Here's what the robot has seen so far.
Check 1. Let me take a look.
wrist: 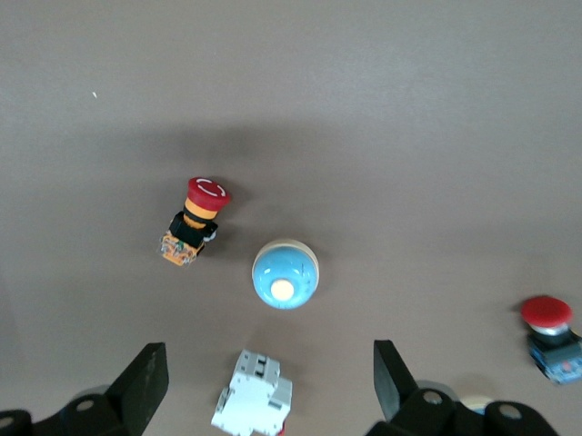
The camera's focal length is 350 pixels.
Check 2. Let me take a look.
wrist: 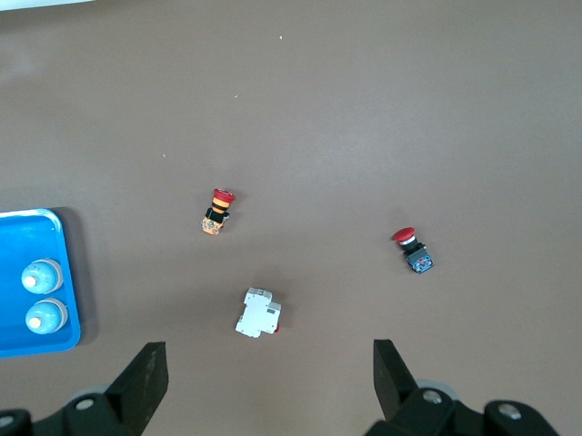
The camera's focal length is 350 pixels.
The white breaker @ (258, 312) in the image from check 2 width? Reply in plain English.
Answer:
Best guess: 64 millimeters.
